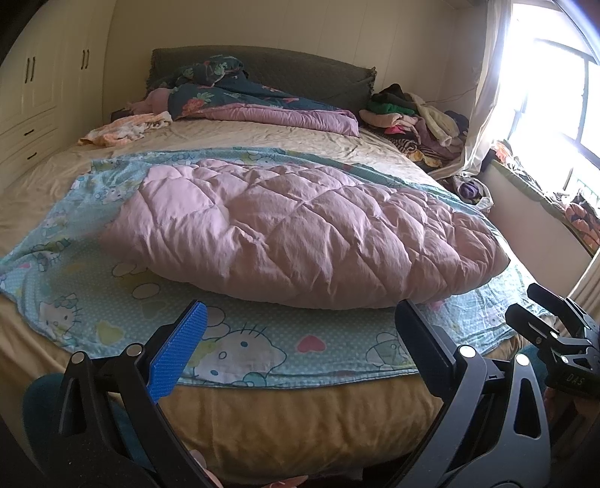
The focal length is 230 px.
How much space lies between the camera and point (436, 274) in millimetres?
249

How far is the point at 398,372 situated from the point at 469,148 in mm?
2005

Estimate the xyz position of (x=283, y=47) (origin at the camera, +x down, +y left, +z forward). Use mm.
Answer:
(-1850, 155, 1662)

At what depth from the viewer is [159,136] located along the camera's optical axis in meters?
0.816

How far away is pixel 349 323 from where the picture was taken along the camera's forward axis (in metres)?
0.265

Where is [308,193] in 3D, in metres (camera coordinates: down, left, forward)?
(-0.057, -0.011, 0.282)

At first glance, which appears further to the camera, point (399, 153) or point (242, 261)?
point (399, 153)

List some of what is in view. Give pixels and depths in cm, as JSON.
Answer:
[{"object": "light-blue Hello Kitty sheet", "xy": [243, 342], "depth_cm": 22.3}, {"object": "pink quilted padded garment", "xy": [300, 233], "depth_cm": 22.6}]

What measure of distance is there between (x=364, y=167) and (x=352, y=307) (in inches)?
23.74

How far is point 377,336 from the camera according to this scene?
25.6 centimetres

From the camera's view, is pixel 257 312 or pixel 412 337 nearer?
pixel 412 337

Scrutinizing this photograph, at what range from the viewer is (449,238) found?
0.315m

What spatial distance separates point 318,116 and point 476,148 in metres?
1.399

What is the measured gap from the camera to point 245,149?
66.8 centimetres

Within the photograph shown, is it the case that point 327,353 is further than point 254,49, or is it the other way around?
point 254,49

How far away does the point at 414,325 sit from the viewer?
0.284 ft

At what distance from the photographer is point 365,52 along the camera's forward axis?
1.751m

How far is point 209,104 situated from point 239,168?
1077mm
